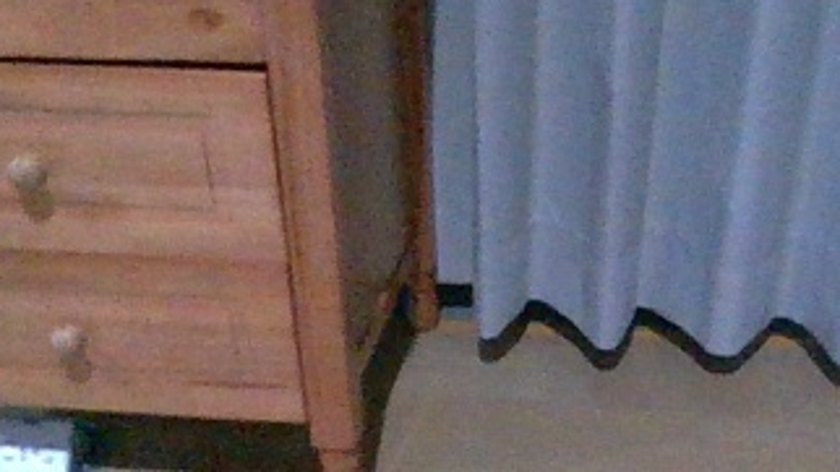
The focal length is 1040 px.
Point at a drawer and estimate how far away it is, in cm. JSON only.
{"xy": [27, 157], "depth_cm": 76.0}
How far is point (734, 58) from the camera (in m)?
0.99
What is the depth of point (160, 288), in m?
0.80
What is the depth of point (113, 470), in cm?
103.3
